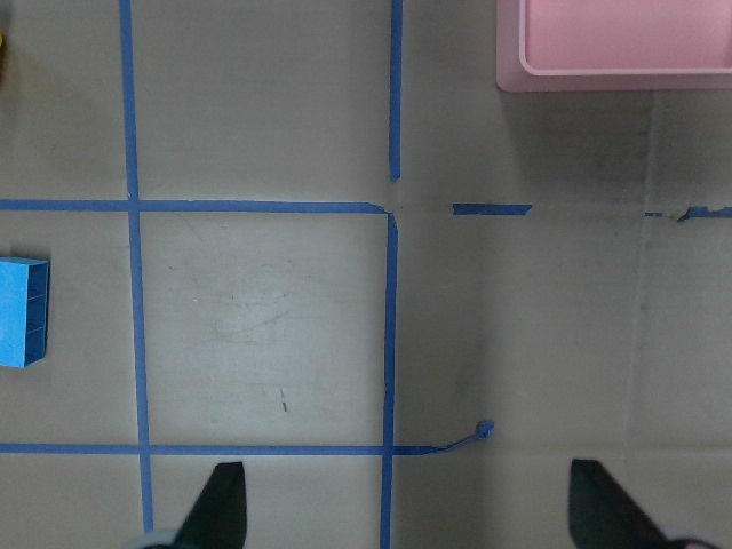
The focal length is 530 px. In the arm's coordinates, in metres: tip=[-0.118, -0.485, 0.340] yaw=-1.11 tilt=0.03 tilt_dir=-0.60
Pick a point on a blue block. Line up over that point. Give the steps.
Blue block: at (22, 311)
Where the gripper would land: (375, 301)
Offset right in the picture ≈ -0.316 m
Offset up in the picture ≈ 0.005 m
Picture right, in the arm's axes = (cos(yaw), sin(yaw)) = (cos(-1.11), sin(-1.11)) = (0.445, -0.896)
Picture up, in the arm's axes = (-sin(yaw), cos(yaw)) = (0.896, 0.445)
Move = offset right · picture right + offset up · picture up = -0.316 · (0.445, -0.896) + 0.005 · (0.896, 0.445) = (-0.136, 0.285) m
Target = tip + move = (-0.118, -0.485) + (-0.136, 0.285) = (-0.254, -0.200) m
Distance to move = √((-0.136)² + 0.285²) = 0.316 m
Lined up already (within 0.02 m)? 0.316 ≥ 0.02, so no
